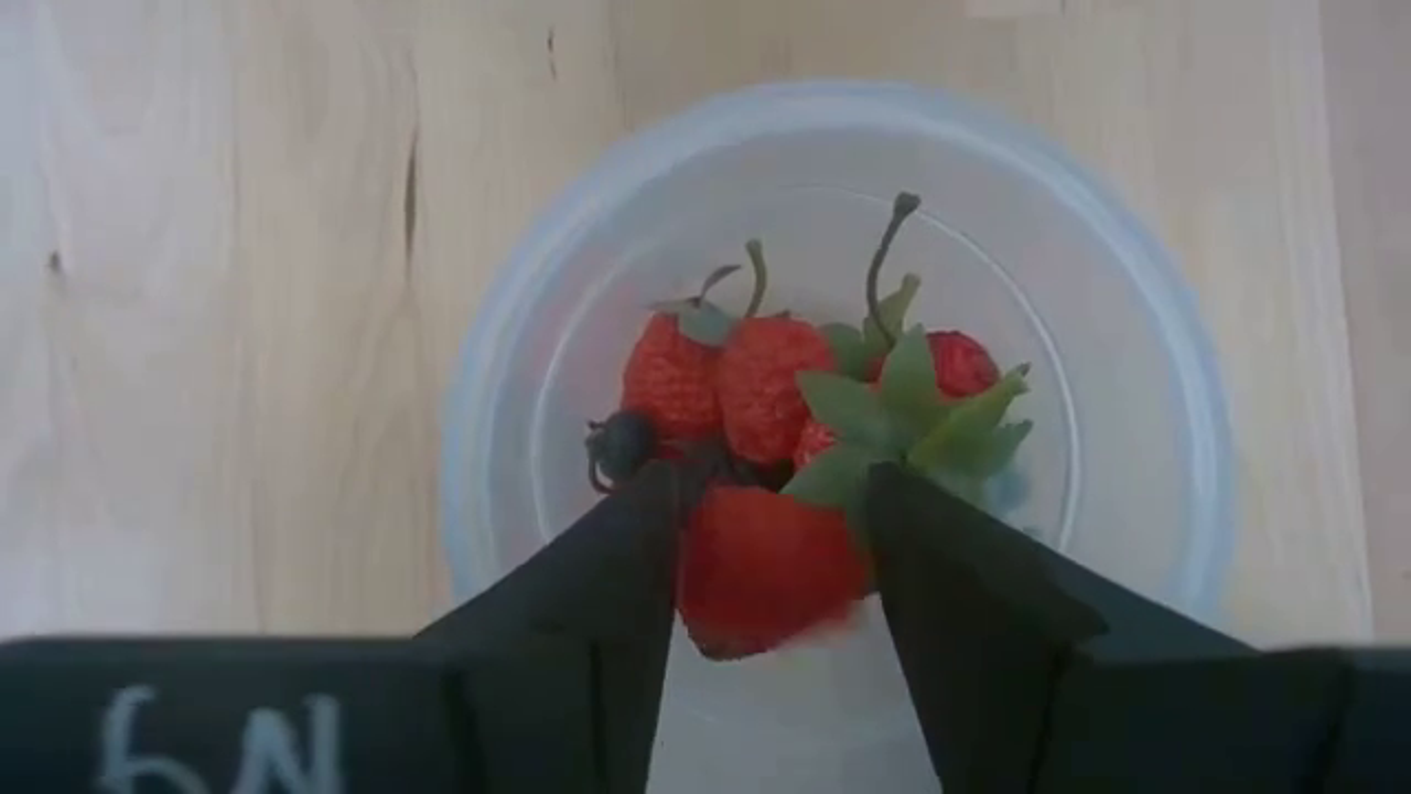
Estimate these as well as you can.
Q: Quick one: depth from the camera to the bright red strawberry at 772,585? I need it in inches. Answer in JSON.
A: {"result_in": 3.9}
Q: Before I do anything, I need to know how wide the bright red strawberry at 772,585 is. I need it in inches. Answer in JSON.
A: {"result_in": 1.0}
